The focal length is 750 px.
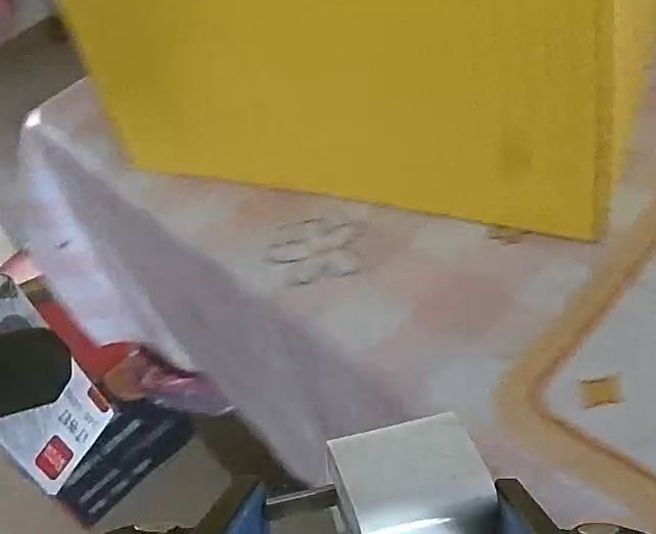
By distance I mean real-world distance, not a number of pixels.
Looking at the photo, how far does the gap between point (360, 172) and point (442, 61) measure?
0.236 ft

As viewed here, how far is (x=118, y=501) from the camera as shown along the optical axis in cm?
110.5

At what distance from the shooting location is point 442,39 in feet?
0.807

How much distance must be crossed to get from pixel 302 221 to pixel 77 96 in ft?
0.745

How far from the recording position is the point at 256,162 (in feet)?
1.105

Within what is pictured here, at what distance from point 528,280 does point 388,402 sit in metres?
0.069

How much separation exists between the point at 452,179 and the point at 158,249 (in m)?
0.158

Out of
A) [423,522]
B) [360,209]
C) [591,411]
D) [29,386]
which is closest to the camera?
[423,522]

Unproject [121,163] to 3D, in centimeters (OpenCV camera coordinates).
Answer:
(-11.0, -5.6, 39.5)

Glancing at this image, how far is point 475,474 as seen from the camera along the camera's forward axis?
130mm

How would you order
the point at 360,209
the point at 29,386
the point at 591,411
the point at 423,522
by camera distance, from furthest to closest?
the point at 360,209, the point at 591,411, the point at 29,386, the point at 423,522

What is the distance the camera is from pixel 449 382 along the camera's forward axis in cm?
25.1

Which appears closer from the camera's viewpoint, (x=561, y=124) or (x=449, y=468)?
(x=449, y=468)

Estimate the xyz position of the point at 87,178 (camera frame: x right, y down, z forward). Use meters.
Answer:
(-0.137, -0.051, 0.419)

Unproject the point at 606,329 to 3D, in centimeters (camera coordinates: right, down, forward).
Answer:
(9.6, 2.1, 25.1)

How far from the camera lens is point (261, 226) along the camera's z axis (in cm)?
32.9

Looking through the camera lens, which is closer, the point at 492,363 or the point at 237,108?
the point at 492,363

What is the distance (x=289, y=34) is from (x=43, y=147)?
0.852 feet

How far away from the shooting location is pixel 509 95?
9.88 inches

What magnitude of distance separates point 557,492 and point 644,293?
8.7cm

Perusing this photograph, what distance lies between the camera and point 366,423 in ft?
0.945

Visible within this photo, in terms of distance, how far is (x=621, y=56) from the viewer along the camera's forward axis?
25.7cm

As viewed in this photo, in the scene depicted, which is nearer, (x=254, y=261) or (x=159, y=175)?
(x=254, y=261)
